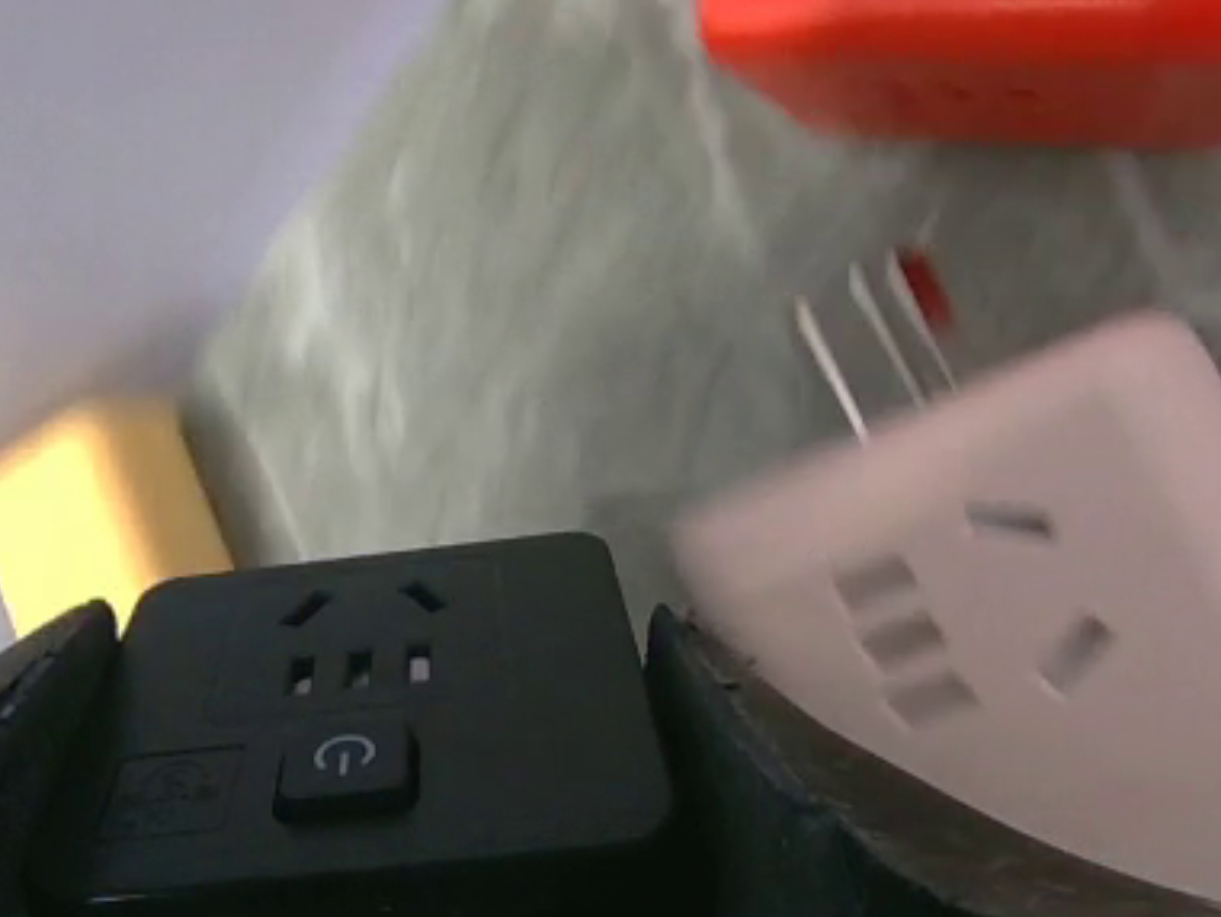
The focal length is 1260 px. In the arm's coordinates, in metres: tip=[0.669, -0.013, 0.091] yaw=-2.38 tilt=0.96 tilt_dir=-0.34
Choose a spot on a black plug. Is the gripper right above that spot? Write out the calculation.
Black plug: pixel (370, 854)
Spot straight below the gripper: (380, 650)
Gap right in the picture ≈ 0.024 m
Gap up in the picture ≈ -0.009 m
Picture right, in the arm's axes = (cos(yaw), sin(yaw)) = (cos(-2.38), sin(-2.38)) = (-0.724, -0.690)
Picture up, in the arm's axes = (-sin(yaw), cos(yaw)) = (0.690, -0.724)
Move = gap right · picture right + gap up · picture up = 0.024 · (-0.724, -0.690) + (-0.009) · (0.690, -0.724) = (-0.024, -0.010) m
Target = tip + move = (0.669, -0.013) + (-0.024, -0.010) = (0.645, -0.023) m
Length of the move = √((-0.024)² + (-0.010)²) = 0.026 m
Lined up (within 0.02 m)? 0.026 ≥ 0.02, so no
